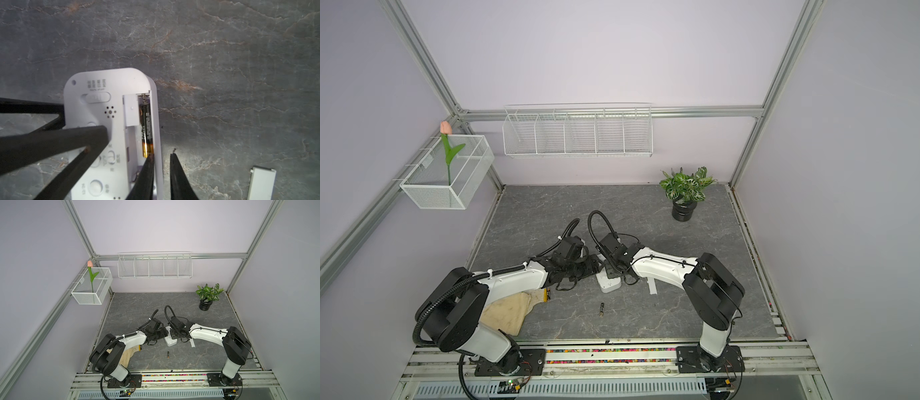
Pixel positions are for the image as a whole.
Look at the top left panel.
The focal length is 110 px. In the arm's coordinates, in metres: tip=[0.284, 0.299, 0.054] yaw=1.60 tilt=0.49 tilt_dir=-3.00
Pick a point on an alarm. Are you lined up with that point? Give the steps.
Alarm: at (121, 81)
Spot straight below the gripper: (161, 161)
Error right in the picture ≈ -0.031 m
Error up in the picture ≈ 0.062 m
Picture right, in the arm's axes = (cos(yaw), sin(yaw)) = (cos(1.60), sin(1.60)) = (-0.029, 1.000)
Picture up, in the arm's axes = (-sin(yaw), cos(yaw)) = (-1.000, -0.029)
Move = error right · picture right + error up · picture up = -0.031 · (-0.029, 1.000) + 0.062 · (-1.000, -0.029) = (-0.061, -0.033) m
New position = tip + move = (0.284, 0.299) + (-0.061, -0.033) = (0.223, 0.266) m
Length of the move = √((-0.061)² + (-0.033)²) = 0.069 m
Lined up (within 0.02 m)? 0.069 ≥ 0.02, so no
